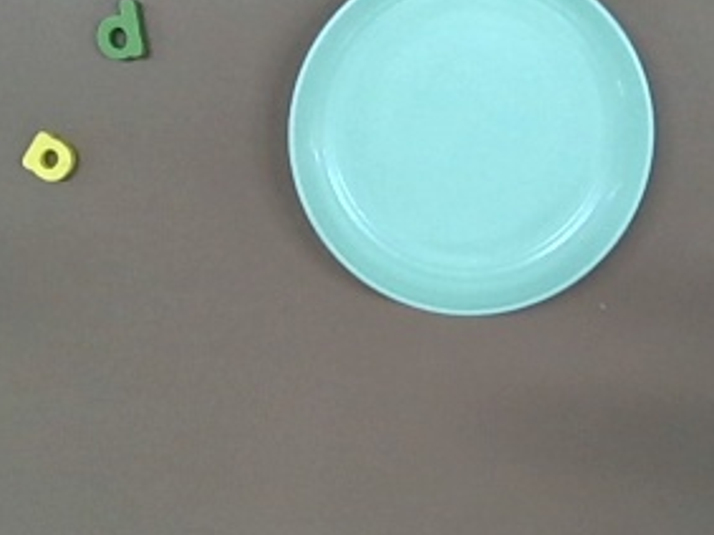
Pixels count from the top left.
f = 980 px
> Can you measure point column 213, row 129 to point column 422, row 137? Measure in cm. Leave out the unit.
12.0
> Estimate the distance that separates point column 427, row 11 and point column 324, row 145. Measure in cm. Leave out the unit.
9.3
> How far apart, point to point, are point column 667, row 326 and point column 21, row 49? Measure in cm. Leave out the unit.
40.7
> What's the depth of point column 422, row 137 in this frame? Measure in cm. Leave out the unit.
54.9
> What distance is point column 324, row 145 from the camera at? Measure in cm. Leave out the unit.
54.8
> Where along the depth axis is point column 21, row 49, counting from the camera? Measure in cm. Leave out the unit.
56.0
